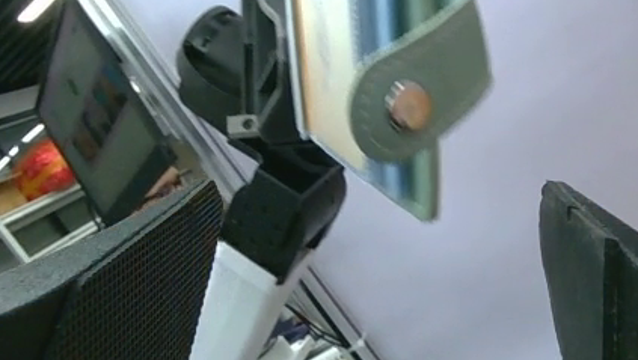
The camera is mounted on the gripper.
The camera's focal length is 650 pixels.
> what is distance of the point at (379, 295) to the camera
82.5 cm.
> Could you check if the point at (213, 61) is closer to the camera than 22 cm? Write 1 for yes and 0 for no.
0
> How far away from the viewer does the point at (287, 56) sit?
29.4 cm.
> Let me check the distance from the point at (21, 332) to the point at (379, 295).
76.3 cm.
> Tell me the distance from the viewpoint to the point at (21, 332).
8.1 cm.
> What distance is the point at (159, 42) from the camera at?
81.3 cm.
